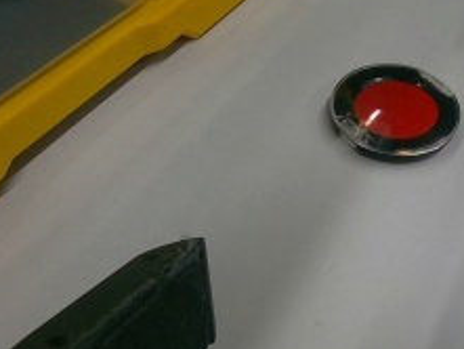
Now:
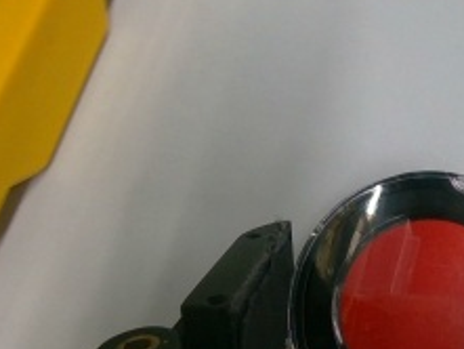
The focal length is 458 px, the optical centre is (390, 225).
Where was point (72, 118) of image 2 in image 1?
[216, 25]
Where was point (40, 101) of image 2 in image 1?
[210, 5]
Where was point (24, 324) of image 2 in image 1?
[163, 93]
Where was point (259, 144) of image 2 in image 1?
[310, 53]
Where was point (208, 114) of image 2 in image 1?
[288, 38]
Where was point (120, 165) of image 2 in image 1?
[235, 46]
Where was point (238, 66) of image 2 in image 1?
[309, 23]
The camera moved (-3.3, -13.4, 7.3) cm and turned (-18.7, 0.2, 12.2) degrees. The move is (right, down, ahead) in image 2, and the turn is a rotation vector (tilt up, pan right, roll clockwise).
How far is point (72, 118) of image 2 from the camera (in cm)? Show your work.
Same point in image 1: (216, 25)
Lens distortion: small
Corrected for the turn = (216, 25) rotated by (18.7, -0.2, -12.2) degrees = (111, -134)
Disparity in y = -134 - 118 = -252 px
Pixels from centre = -134 - 225 = -359 px
Depth = (focal length × move down - pixels from centre × move ahead) / disparity = (458 × (-13.4) - (-359) × 7.3) / (-252) = (-6137.2 - (-2620.7)) / (-252) = -3516.5 / (-252) = 14.0 cm
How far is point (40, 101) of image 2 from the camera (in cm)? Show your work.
Same point in image 1: (210, 5)
Lens distortion: small
Corrected for the turn = (210, 5) rotated by (18.7, -0.2, -12.2) degrees = (94, -161)
Disparity in y = -161 - 101 = -262 px
Pixels from centre = -161 - 225 = -386 px
Depth = (focal length × move down - pixels from centre × move ahead) / disparity = (458 × (-13.4) - (-386) × 7.3) / (-262) = (-6137.2 - (-2817.8)) / (-262) = -3319.4 / (-262) = 12.7 cm
